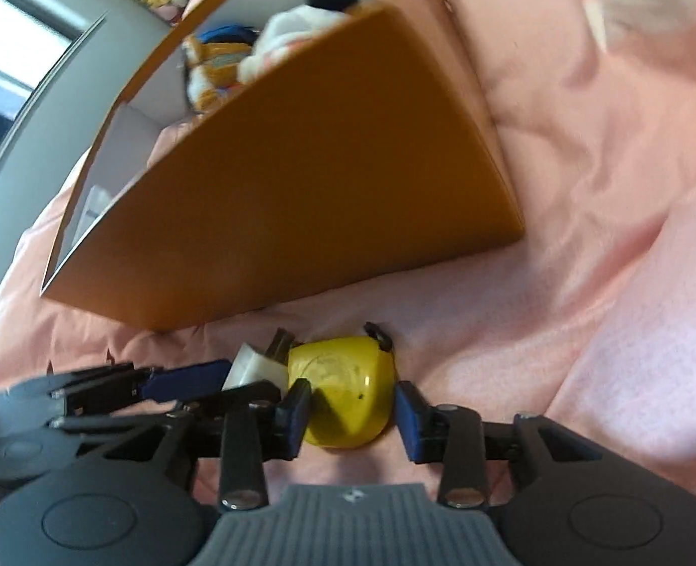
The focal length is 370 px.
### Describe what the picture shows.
A dark gripper has its fingers around a small yellow object on pink fabric, next to an open orange-brown box with soft toys in it.

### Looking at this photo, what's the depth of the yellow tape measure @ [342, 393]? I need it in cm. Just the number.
13.6

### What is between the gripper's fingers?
A small yellow tape measure

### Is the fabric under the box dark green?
No, the fabric under the box is pink.

